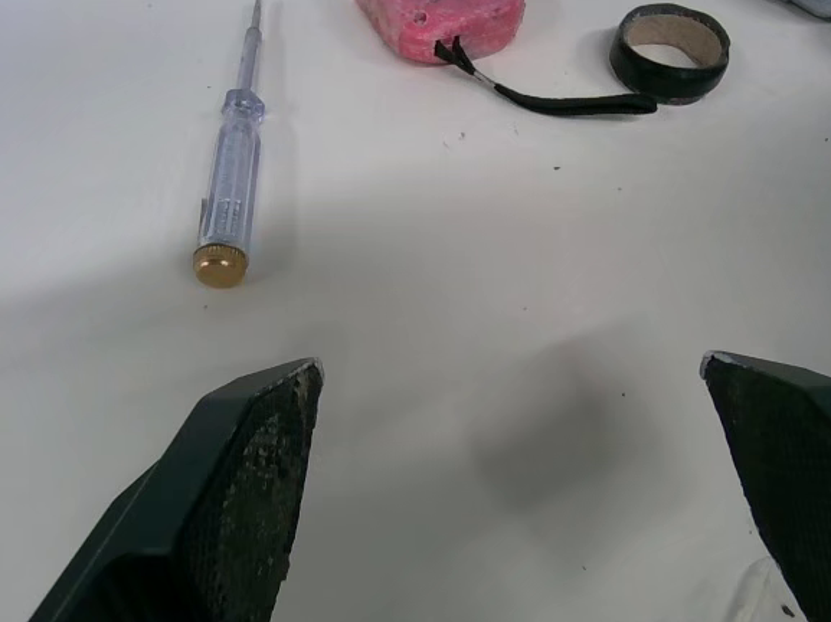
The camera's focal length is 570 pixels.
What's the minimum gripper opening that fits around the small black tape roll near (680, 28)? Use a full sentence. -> For the small black tape roll near (680, 28), the width is 1.5 inches.
